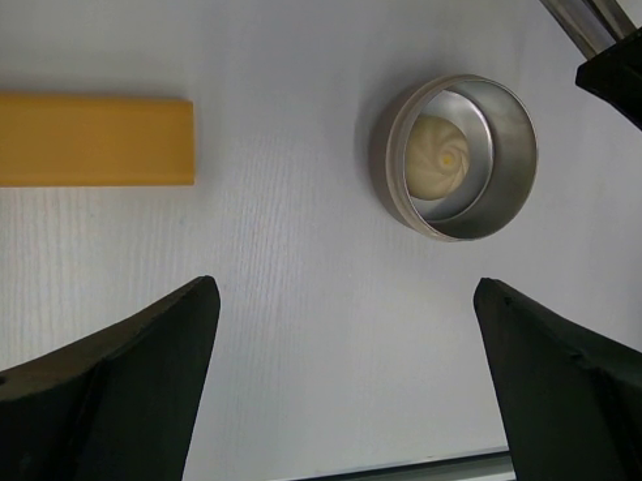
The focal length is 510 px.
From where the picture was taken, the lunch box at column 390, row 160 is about 33.7 cm away.
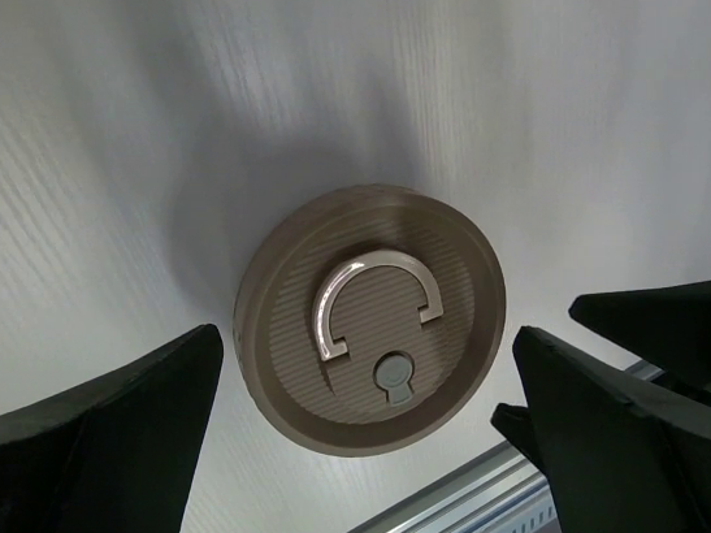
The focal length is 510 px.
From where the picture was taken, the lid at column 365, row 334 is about 20.4 cm away.
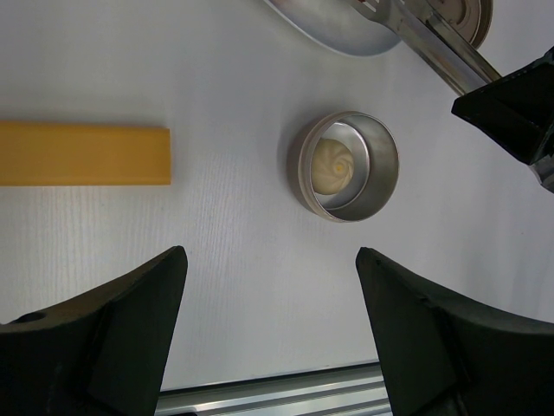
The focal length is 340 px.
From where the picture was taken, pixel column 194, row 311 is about 36.1 cm away.
